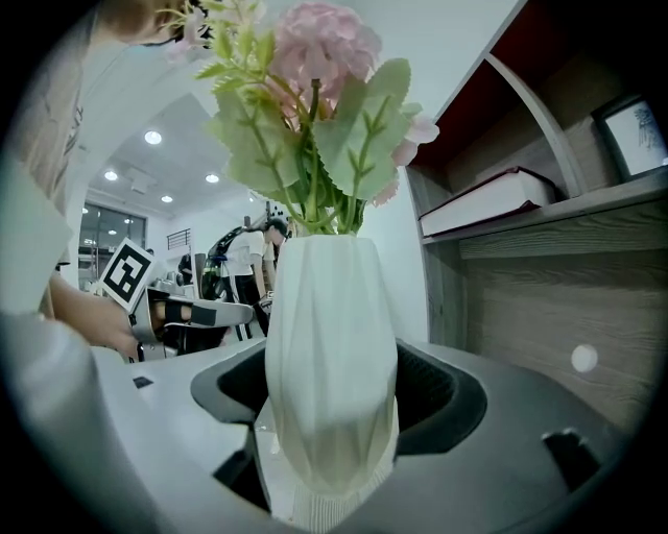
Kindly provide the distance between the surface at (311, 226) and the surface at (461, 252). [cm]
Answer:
42.7 centimetres
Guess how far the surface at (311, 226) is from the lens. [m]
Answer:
0.097 metres
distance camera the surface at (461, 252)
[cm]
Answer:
34.5 centimetres
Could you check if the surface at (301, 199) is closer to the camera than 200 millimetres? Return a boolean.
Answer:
true
